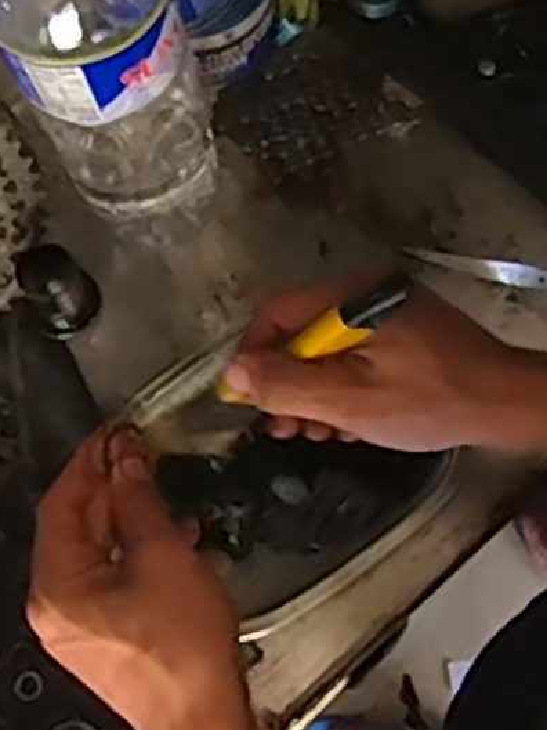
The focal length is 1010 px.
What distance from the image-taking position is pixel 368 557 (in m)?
0.606

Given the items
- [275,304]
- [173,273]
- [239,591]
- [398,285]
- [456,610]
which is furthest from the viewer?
[456,610]

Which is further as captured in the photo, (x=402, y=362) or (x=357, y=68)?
(x=357, y=68)

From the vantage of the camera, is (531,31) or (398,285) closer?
(398,285)

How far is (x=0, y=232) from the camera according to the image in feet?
1.937

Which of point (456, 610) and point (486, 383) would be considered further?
point (456, 610)

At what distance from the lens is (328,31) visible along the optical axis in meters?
0.670

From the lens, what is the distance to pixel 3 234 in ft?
1.945

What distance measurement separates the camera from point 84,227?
0.662m

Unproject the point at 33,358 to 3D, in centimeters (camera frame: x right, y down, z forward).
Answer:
(-14.6, -0.5, 63.3)

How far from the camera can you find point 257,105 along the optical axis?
0.665m

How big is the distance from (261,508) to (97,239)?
0.204 m

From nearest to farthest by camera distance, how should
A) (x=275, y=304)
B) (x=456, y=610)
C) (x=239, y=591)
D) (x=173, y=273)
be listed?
(x=275, y=304) < (x=239, y=591) < (x=173, y=273) < (x=456, y=610)

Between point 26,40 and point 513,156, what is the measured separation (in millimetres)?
327

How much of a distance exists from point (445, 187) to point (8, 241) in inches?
10.92

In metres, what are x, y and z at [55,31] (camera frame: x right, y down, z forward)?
(-0.094, -0.144, 0.426)

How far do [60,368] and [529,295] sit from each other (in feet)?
0.970

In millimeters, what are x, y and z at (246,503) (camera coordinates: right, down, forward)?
(-15, 79, 606)

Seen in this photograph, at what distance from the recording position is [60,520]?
18.66 inches

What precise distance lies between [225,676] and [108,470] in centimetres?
11.3

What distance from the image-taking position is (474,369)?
442 millimetres

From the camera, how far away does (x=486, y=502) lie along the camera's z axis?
60.4cm

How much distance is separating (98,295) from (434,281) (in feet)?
0.702
